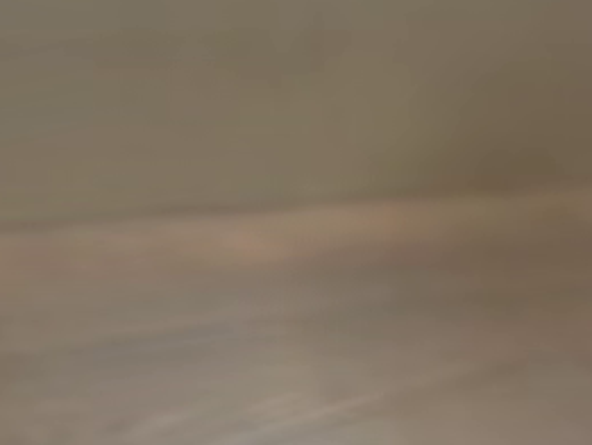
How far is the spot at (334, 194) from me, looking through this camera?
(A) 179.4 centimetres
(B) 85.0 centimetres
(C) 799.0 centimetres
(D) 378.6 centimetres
(B) 85.0 centimetres
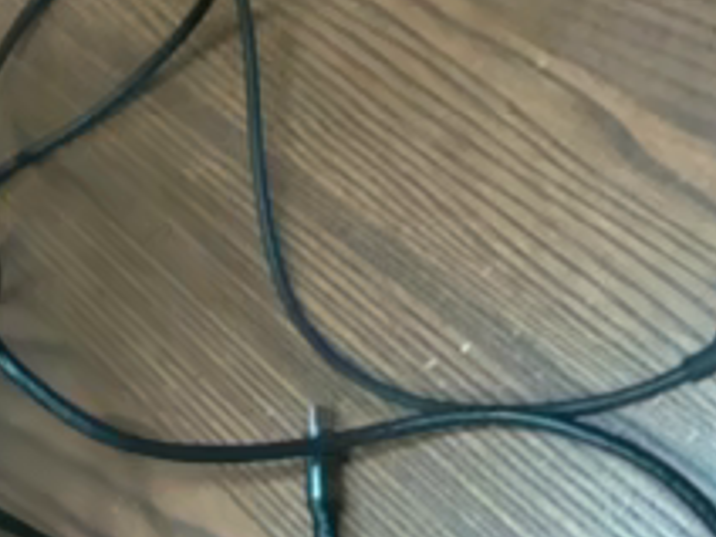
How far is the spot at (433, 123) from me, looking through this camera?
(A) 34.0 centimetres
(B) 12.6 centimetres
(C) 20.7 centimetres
(A) 34.0 centimetres
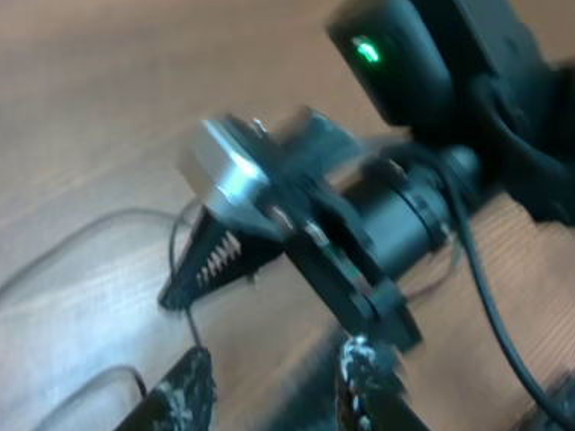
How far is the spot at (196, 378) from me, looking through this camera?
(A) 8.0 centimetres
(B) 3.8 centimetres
(A) 8.0 centimetres
